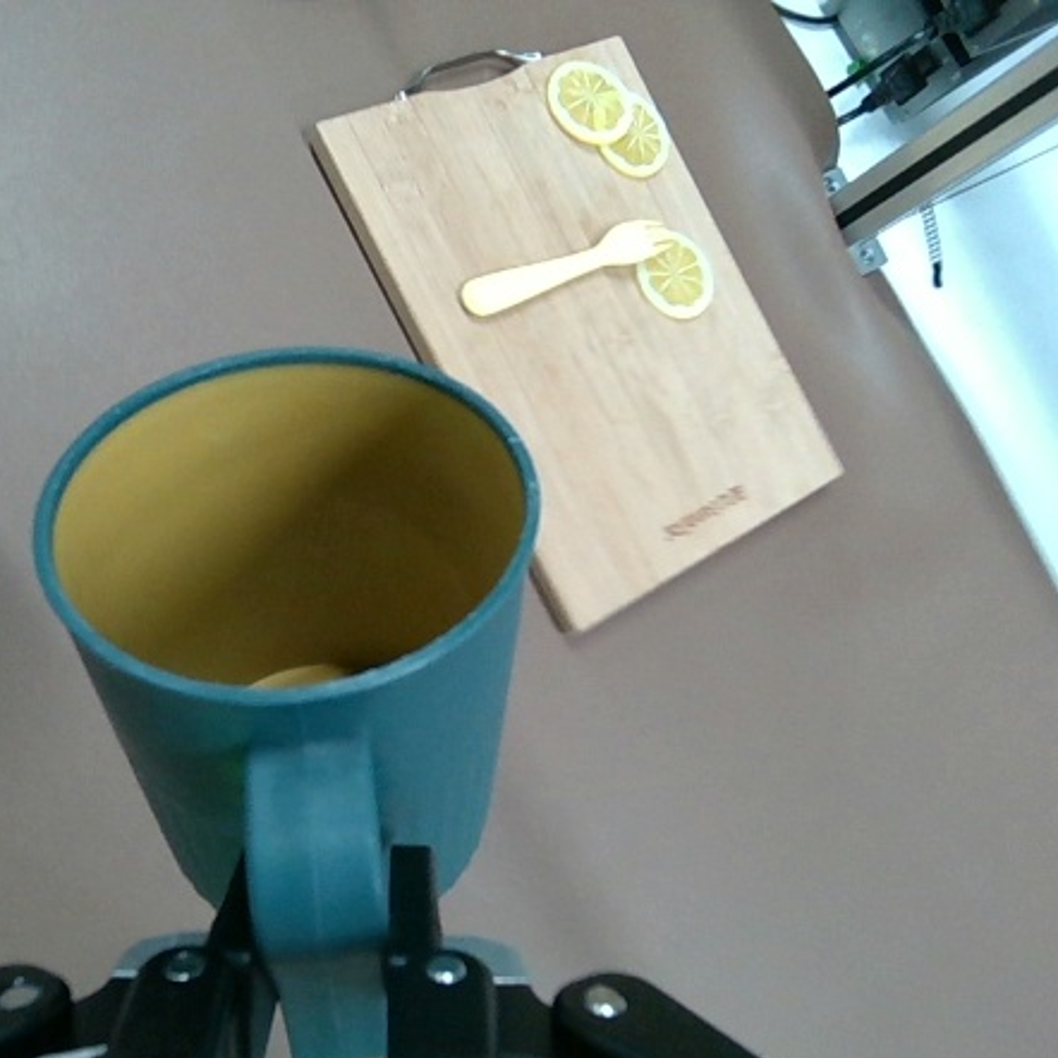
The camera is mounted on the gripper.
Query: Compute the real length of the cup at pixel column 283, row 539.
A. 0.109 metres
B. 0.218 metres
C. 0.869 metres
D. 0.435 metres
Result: A
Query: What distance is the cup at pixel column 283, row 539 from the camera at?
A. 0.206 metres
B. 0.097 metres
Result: A
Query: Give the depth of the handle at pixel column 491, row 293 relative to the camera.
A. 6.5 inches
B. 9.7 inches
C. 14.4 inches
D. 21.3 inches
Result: D
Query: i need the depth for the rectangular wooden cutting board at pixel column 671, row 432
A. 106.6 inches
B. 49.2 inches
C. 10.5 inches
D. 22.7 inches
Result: D
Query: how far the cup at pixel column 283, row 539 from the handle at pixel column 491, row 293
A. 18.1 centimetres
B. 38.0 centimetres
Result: B
